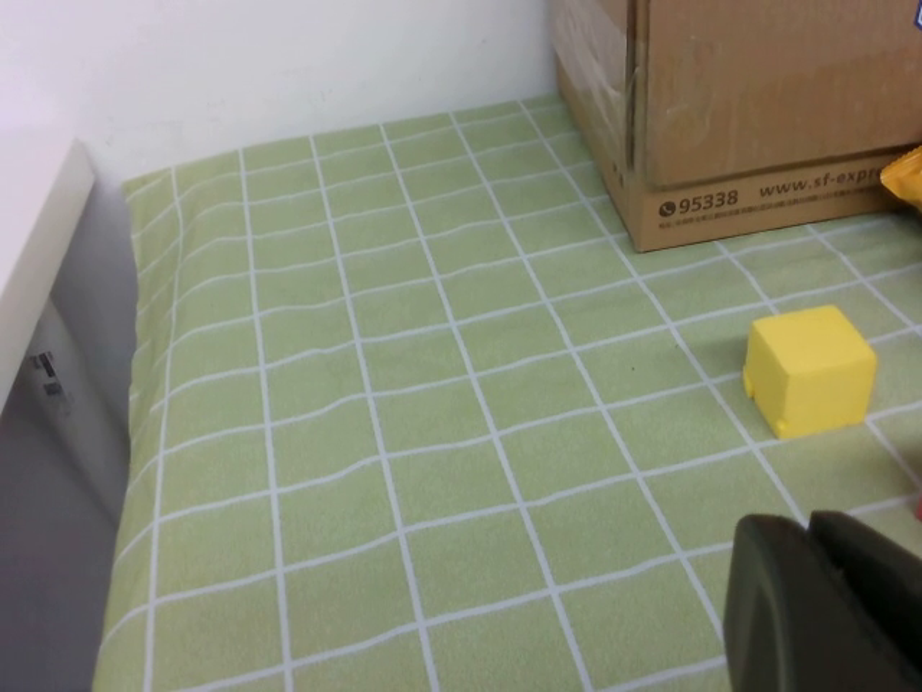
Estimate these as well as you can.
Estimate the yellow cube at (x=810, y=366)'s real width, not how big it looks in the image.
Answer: roughly 2.2 inches
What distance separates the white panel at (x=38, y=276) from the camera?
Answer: roughly 20.6 inches
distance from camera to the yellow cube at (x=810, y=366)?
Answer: roughly 13.6 inches
